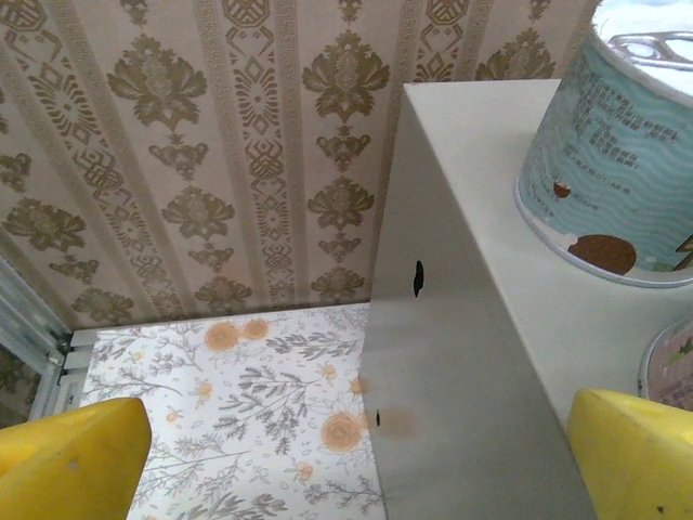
For the fingers to line up with the pale blue can located at [604, 194], the hand should shift 73 mm to the right.
To point straight at the pale blue can located at [604, 194], the robot's hand shifts in its camera picture up.
The camera's distance to the pale blue can located at [604, 194] comes out to 124 mm.
